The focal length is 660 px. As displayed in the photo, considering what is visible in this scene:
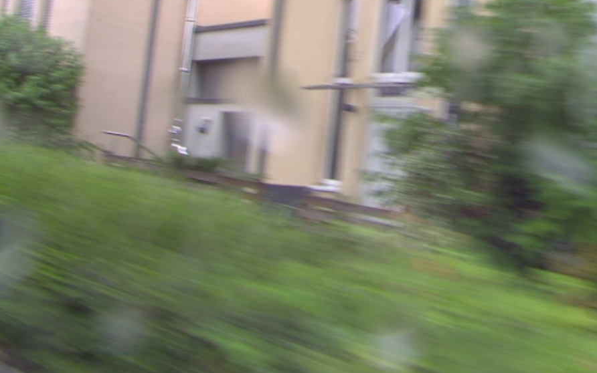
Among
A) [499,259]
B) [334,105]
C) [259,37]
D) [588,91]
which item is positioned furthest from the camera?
[259,37]

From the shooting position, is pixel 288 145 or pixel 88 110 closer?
pixel 288 145

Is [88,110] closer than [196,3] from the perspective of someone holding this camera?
Yes

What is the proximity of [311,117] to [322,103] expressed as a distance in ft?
0.93

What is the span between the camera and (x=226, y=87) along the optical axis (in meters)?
13.0

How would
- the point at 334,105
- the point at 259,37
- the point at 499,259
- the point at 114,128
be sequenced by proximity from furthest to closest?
the point at 114,128 > the point at 259,37 > the point at 334,105 > the point at 499,259

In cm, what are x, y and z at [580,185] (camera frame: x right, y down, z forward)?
(258, 0, 575)

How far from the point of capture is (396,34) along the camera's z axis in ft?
36.9

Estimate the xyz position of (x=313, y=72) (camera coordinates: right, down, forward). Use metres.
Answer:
(0.25, -1.73, 10.36)

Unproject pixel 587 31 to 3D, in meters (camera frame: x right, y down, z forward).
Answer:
(2.56, -1.32, 5.48)

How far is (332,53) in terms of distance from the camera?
33.5ft

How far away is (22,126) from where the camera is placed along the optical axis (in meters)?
11.3

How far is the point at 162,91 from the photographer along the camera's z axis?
12932 mm

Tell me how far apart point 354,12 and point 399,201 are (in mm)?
6335

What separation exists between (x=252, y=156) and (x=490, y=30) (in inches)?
246

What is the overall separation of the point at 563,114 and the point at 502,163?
0.73 metres

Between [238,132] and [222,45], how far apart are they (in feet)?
5.21

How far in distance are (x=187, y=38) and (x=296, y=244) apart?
221 inches

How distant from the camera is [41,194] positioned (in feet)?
11.7

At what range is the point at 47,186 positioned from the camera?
11.8 feet

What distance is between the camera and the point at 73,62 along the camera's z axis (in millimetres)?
11596

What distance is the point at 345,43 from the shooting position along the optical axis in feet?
34.6
